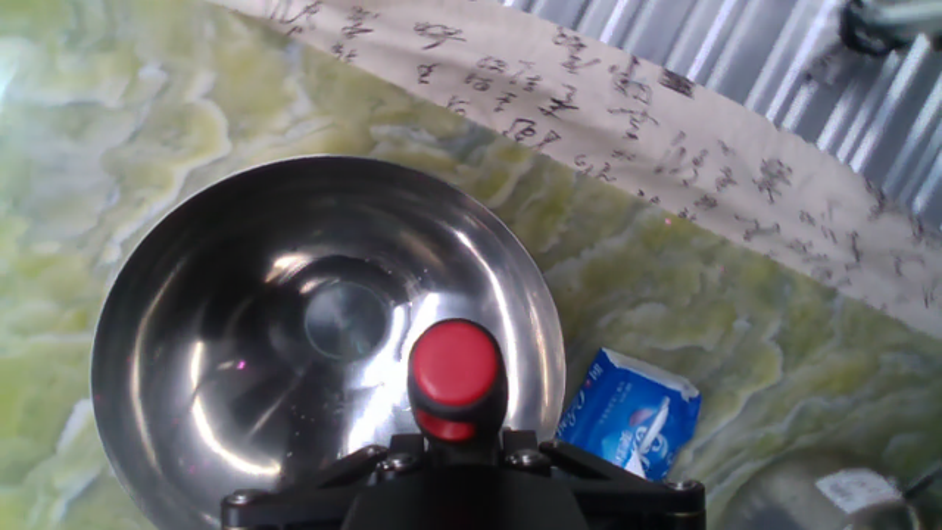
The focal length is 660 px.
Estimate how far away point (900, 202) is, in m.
0.592
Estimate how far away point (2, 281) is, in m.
0.474
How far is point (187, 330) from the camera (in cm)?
40.6
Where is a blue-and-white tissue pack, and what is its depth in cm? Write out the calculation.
Pixel: (629, 418)
Opposite edges: (580, 389), (688, 439)
Size in the image = sqrt((688 - 580)^2 + (439 - 389)^2) = 119 px
Real size: about 10.3 cm
Distance from the camera = focal length * real size / size in the image = 660 * 10.3 / 119 = 57.1 cm
